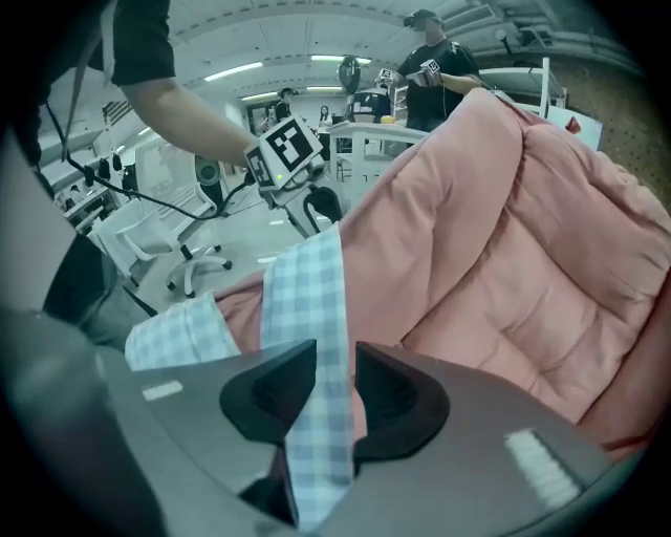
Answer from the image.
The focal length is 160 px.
Operator: how far is the surface at (207, 297) from the surface at (393, 243) in real life
Answer in centimetres. Return JSON.
Robot: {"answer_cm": 19.7}
Operator: how far is the surface at (363, 377) from the surface at (236, 212) in real life
Answer in centimetres. Return JSON.
Robot: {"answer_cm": 218.8}
Operator: how far is the surface at (286, 122) from the surface at (390, 283) in real life
Answer in centimetres. Return JSON.
Robot: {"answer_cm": 22.6}
Operator: Which sits closer to the camera, the surface at (207, 297) or the surface at (286, 122), in this frame? Return JSON.
Robot: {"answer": "surface at (207, 297)"}
Operator: Give me the depth of the surface at (393, 243). Answer in centimetres. Return JSON.
Robot: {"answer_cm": 16.2}
